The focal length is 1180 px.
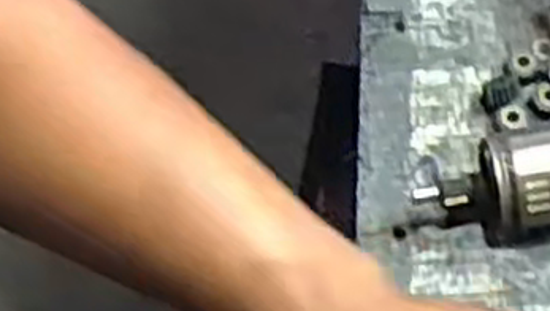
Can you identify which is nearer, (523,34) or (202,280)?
(202,280)

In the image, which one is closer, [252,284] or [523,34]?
[252,284]

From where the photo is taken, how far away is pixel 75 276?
1.548 m

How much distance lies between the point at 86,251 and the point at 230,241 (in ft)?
0.210

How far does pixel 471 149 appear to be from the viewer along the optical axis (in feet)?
2.174

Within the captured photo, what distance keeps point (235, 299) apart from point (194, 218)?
40mm

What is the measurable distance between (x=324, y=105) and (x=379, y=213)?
0.686 m

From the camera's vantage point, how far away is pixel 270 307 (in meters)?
0.489

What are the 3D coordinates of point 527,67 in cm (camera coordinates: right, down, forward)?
(14.4, -5.0, 66.8)

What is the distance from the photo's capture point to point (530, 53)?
2.212 ft

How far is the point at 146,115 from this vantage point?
0.478 metres

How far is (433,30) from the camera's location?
27.26 inches

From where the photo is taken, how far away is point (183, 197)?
0.477 metres

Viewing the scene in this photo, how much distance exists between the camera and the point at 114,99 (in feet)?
1.548

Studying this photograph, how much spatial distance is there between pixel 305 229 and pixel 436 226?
165 mm

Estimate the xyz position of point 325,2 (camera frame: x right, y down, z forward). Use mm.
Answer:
(72, -218, 1683)

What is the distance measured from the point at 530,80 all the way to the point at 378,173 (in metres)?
0.102

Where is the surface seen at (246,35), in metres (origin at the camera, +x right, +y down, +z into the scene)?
(-0.042, -0.177, 1.748)

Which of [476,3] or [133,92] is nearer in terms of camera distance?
[133,92]

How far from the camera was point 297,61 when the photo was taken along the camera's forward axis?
172.4cm
